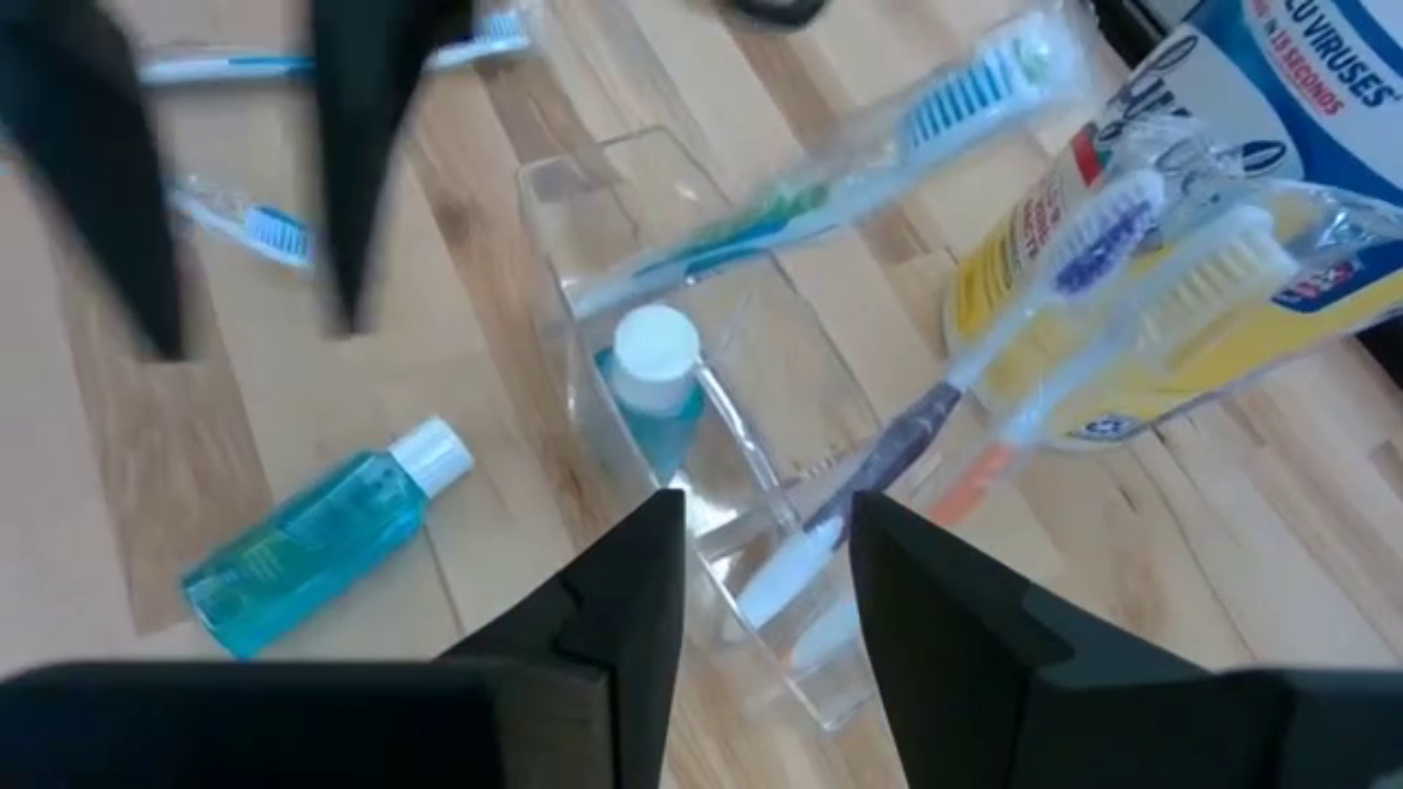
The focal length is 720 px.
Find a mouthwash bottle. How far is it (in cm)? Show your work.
Pixel: (338, 527)
Edge pixels: (303, 492), (363, 575)
Span in pixels = √((363 − 303)² + (575 − 492)²) = 102 px
Actual span ≈ 3.3 cm
Depth = focal length × actual span / span in pixels = 720 × 3.3 / 102 = 23.3 cm
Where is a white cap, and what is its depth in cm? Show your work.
Pixel: (430, 452)
Edge pixels: (414, 430), (452, 481)
Span in pixels = √((452 − 414)² + (481 − 430)²) = 64 px
Actual span ≈ 2.1 cm
Depth = focal length × actual span / span in pixels = 720 × 2.1 / 64 = 23.6 cm
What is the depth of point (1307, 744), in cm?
3.6
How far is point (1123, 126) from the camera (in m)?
0.214
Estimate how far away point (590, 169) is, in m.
0.320
